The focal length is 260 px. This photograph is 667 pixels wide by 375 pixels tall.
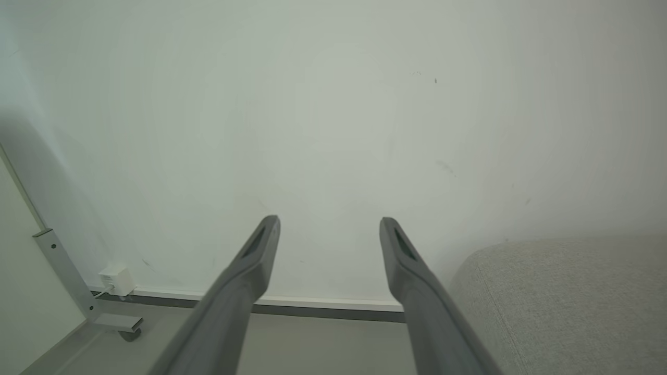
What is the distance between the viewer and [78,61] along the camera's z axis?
1.925ft

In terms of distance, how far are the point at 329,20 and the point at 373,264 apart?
535 mm

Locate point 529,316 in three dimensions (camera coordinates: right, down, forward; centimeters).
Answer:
(23.1, 12.4, 28.2)

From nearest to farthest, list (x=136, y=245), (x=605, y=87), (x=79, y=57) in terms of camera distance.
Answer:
(x=605, y=87)
(x=79, y=57)
(x=136, y=245)

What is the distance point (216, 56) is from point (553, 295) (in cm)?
68.9

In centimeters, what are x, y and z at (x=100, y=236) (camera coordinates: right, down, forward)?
(-76.0, 9.1, 83.0)

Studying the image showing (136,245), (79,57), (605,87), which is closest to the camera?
(605,87)

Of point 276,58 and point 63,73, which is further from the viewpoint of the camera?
point 63,73

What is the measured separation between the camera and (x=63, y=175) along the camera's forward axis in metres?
0.758

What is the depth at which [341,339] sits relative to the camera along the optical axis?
689 mm

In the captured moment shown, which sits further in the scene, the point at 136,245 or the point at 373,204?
the point at 136,245

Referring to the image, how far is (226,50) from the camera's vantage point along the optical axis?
0.506m

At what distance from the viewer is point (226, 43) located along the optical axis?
50.1 cm

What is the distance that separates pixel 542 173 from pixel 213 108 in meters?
0.693

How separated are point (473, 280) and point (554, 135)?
1.034 feet

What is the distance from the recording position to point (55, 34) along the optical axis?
0.567 m

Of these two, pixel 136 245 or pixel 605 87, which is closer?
pixel 605 87

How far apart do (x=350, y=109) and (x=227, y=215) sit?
0.417 metres

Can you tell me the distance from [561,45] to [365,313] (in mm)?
716

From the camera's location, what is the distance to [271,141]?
1.860 feet

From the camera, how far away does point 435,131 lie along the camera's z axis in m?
0.487

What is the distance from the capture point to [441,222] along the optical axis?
0.563 m

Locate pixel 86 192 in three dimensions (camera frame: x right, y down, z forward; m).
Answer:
(-0.745, -0.050, 0.763)
